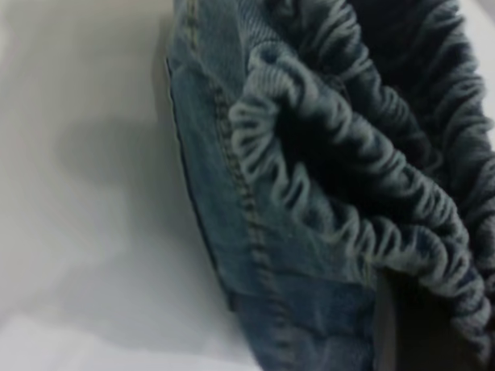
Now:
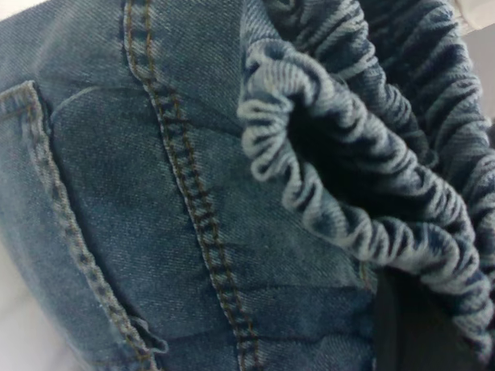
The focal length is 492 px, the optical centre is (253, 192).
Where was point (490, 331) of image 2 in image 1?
on the gripper
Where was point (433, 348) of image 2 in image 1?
on the gripper
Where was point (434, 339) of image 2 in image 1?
on the gripper
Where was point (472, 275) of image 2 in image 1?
moved
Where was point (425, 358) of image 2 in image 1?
on the gripper
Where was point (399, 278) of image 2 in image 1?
on the gripper
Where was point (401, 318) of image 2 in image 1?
on the gripper
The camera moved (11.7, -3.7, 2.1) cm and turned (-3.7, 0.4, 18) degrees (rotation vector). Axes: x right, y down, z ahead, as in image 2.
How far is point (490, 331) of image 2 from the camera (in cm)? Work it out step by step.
Match in image 1: it moves with the camera, so can't triangulate
Estimated depth ≈ 10.1 cm
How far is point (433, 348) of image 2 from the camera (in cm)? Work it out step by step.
Match in image 1: it moves with the camera, so can't triangulate
Estimated depth ≈ 9.0 cm
